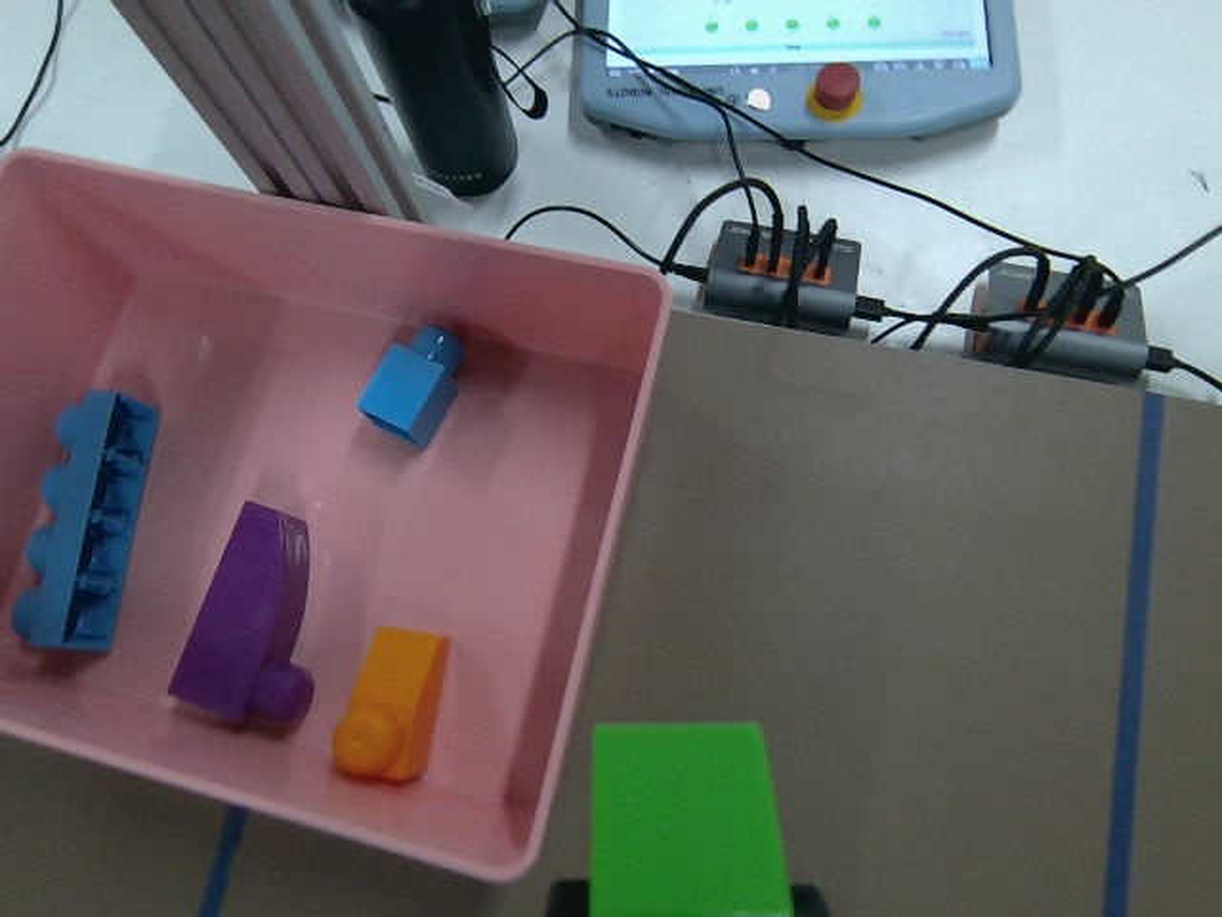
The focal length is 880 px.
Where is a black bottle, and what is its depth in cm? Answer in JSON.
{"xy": [449, 94], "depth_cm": 53.0}
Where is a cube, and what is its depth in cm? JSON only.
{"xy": [688, 818], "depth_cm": 15.3}
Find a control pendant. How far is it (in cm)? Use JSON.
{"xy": [804, 58], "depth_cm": 61.2}
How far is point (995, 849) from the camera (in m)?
0.394
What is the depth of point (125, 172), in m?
0.403
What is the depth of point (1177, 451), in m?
0.440
